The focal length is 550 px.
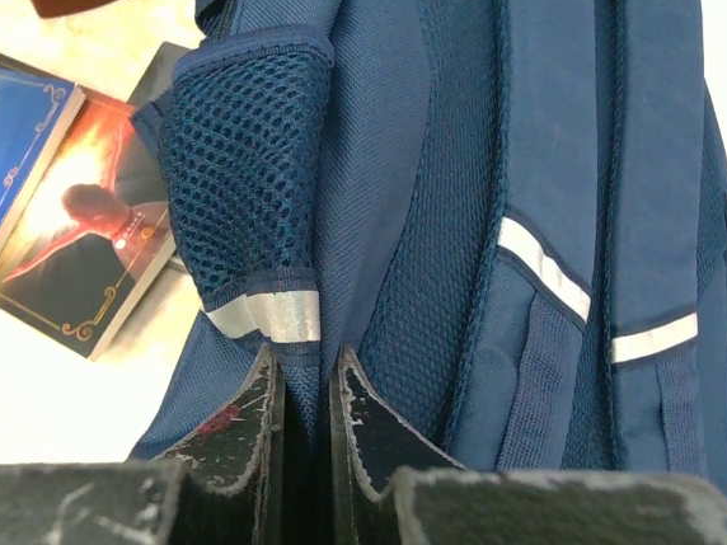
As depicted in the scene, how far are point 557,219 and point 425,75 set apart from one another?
74 mm

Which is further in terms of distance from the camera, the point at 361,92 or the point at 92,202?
the point at 92,202

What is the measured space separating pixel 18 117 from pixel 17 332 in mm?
132

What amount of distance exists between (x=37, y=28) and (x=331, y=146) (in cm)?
36.8

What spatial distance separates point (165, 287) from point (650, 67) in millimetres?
282

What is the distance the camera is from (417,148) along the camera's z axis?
176 mm

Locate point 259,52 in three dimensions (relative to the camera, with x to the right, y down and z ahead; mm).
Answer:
(-27, -57, 142)

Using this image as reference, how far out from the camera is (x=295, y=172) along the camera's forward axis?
132 mm

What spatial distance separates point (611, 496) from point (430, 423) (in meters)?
0.128

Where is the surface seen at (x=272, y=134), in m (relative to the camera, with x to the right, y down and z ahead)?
(-0.023, -0.034, 0.135)

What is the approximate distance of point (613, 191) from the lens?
0.795ft

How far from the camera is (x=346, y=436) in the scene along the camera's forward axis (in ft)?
0.287

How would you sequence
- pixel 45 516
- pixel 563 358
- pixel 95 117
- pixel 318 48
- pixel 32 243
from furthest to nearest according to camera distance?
1. pixel 95 117
2. pixel 32 243
3. pixel 563 358
4. pixel 318 48
5. pixel 45 516

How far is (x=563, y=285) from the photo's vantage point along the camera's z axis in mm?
206

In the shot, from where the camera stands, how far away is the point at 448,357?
168 millimetres

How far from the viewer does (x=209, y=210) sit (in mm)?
138

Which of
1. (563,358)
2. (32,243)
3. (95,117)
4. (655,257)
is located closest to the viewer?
(563,358)

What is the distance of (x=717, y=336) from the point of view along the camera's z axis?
266mm

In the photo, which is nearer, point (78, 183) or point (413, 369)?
point (413, 369)

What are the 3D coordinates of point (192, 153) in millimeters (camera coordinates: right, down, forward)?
(-44, -31, 140)

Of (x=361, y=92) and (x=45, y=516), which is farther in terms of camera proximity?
(x=361, y=92)

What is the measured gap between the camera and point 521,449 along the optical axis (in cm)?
17.8

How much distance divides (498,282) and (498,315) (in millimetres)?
11
